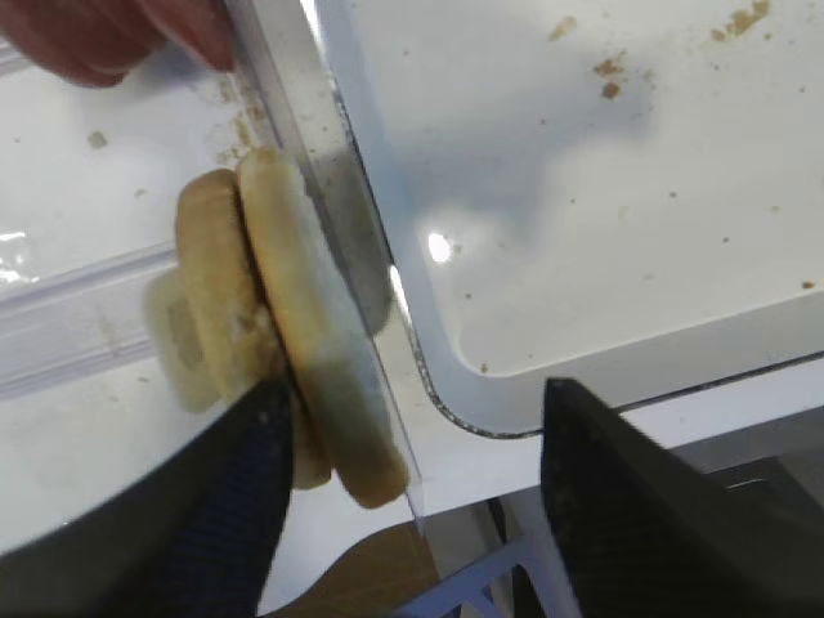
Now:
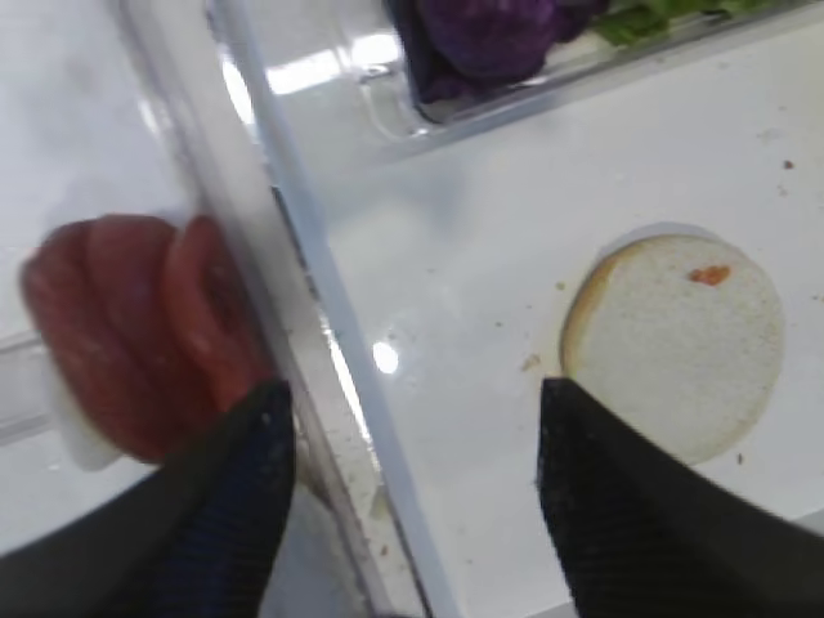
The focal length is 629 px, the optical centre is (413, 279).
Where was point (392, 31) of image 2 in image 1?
out of view
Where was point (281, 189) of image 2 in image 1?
out of view
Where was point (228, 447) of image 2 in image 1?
on the gripper
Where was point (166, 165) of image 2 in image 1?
out of view
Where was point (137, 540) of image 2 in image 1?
on the gripper
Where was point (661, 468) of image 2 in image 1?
on the gripper
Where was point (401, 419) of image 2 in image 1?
[394, 100]
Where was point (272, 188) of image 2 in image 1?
out of view
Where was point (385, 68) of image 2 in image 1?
out of view
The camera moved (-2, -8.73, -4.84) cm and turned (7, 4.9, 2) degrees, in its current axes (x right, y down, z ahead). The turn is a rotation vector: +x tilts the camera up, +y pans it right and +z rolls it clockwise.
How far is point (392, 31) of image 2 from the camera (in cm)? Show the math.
Same point in image 1: out of view, so can't triangulate
Depth by eye ~ 22.4 cm
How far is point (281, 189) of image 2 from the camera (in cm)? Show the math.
Same point in image 1: out of view, so can't triangulate
Depth by eye ~ 23.0 cm
